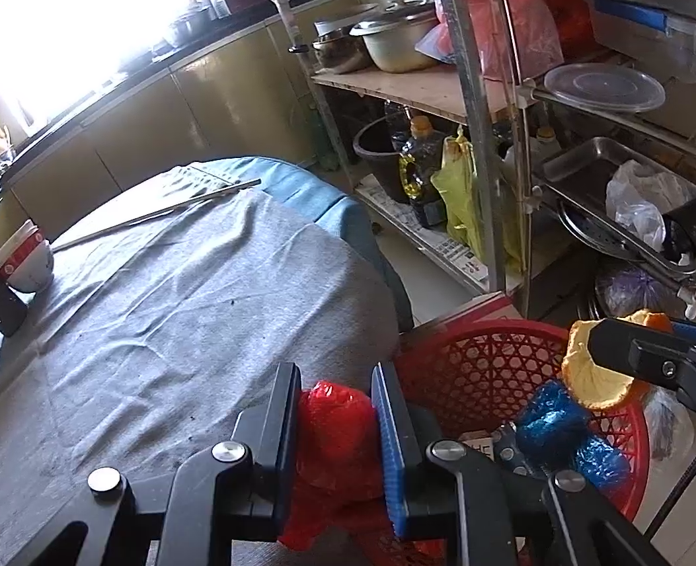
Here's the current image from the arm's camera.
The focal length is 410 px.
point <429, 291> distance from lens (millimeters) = 1099
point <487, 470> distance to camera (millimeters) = 74
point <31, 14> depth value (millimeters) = 1253
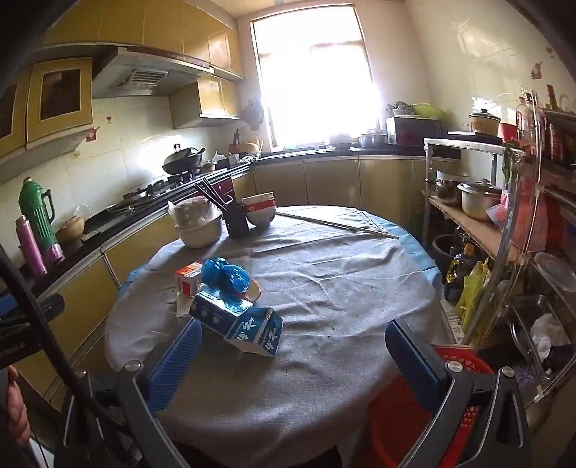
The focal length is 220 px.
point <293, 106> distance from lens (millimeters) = 1916
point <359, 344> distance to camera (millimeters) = 296
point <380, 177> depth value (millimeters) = 1508
